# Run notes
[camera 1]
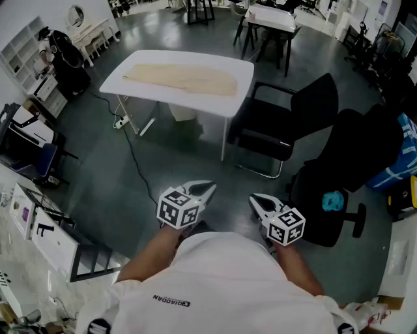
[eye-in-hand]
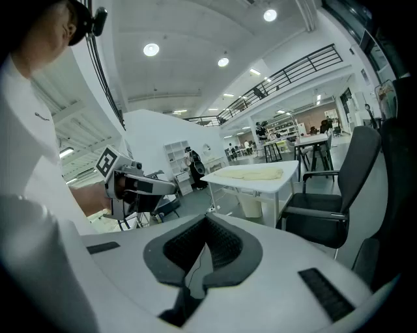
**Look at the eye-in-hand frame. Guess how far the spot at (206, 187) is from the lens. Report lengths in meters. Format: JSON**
{"result_m": 3.49}

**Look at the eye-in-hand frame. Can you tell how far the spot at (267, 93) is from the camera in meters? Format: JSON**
{"result_m": 3.88}

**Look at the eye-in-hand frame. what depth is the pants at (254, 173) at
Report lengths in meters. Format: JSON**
{"result_m": 0.88}

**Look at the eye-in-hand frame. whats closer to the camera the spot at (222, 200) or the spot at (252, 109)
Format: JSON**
{"result": "spot at (222, 200)"}

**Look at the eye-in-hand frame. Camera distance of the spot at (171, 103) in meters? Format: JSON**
{"result_m": 6.98}

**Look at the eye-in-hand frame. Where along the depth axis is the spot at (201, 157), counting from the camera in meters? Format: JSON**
{"result_m": 4.32}

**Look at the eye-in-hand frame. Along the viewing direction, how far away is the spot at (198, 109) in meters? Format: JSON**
{"result_m": 8.53}

